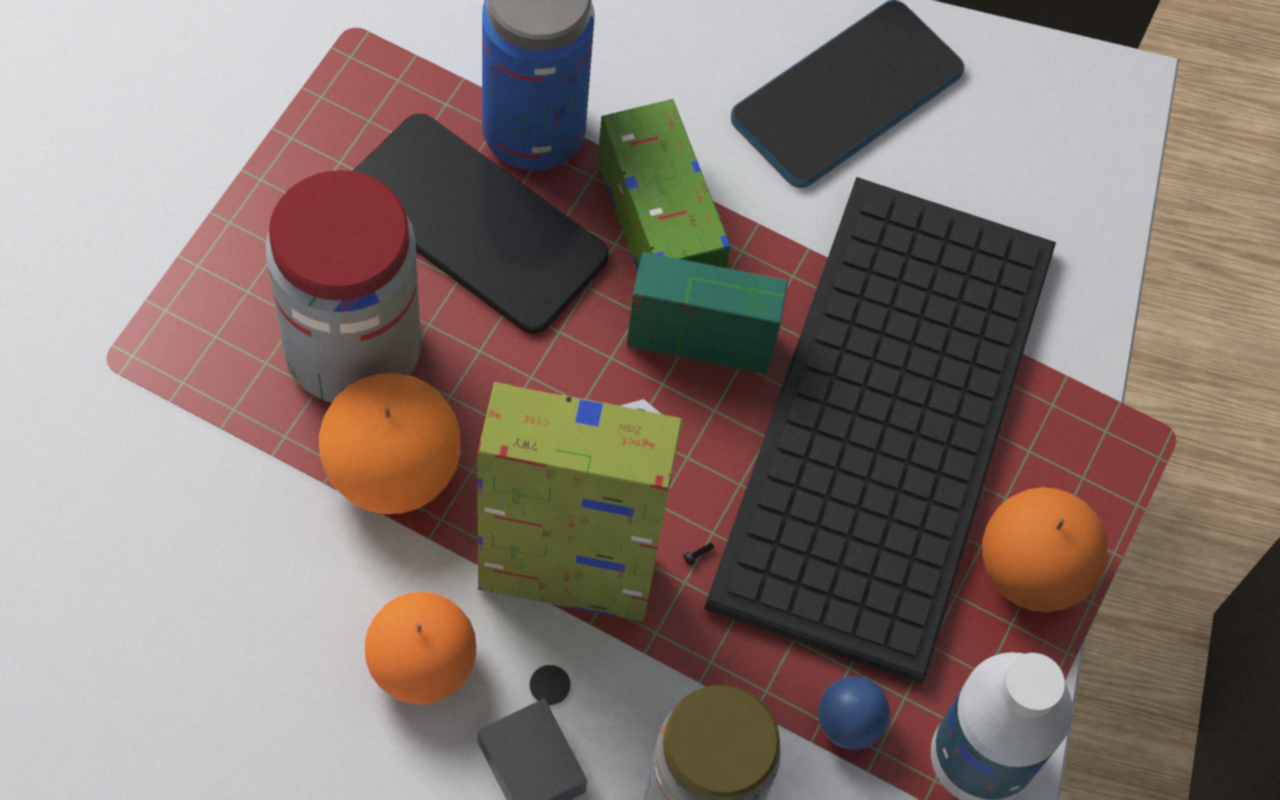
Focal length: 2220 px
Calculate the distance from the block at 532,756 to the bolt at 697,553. approx. 0.16 meters
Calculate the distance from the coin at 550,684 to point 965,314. approx. 0.34 meters
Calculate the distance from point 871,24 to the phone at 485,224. approx. 0.29 meters
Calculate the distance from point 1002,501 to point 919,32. approx. 0.33 meters
